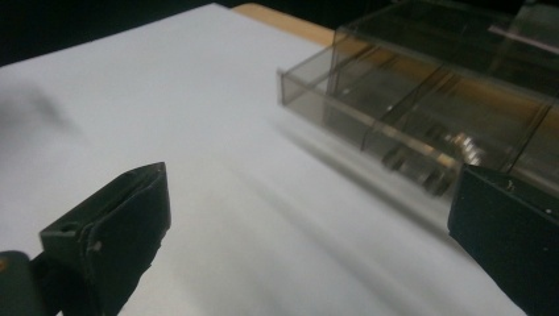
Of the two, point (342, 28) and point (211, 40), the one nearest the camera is point (342, 28).
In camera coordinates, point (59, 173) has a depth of 27 cm.
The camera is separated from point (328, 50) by 23 cm.
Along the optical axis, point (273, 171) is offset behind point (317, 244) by 5 cm.
